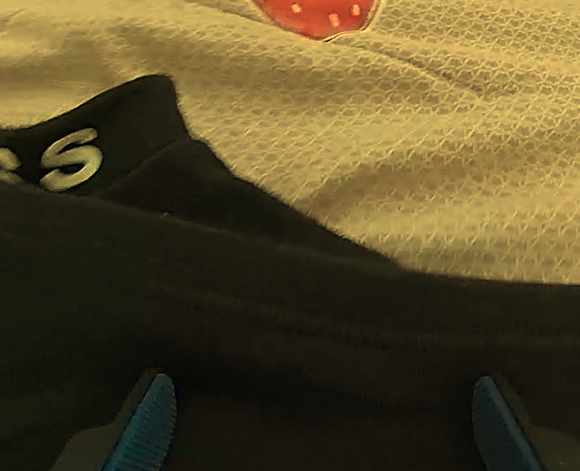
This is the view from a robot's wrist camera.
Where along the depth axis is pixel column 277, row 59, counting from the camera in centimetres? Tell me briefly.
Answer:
16.7 centimetres.
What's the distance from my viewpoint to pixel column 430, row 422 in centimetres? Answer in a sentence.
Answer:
It's roughly 10.6 centimetres from the lens.
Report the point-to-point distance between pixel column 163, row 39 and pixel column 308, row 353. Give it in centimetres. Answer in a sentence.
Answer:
My estimate is 12.3 centimetres.
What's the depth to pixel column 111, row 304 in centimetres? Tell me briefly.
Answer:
About 11.7 centimetres from the camera.
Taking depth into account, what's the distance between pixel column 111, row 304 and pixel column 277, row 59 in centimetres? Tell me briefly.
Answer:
Looks like 9.5 centimetres.
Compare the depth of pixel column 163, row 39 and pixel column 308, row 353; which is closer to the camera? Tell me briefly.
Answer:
Pixel column 308, row 353, by the look of it.
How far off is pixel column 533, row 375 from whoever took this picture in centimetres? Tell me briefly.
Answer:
10.4 centimetres.
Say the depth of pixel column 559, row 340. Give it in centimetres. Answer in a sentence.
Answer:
I'd estimate 10.6 centimetres.
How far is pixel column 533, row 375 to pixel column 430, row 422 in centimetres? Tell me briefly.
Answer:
Close to 2.5 centimetres.
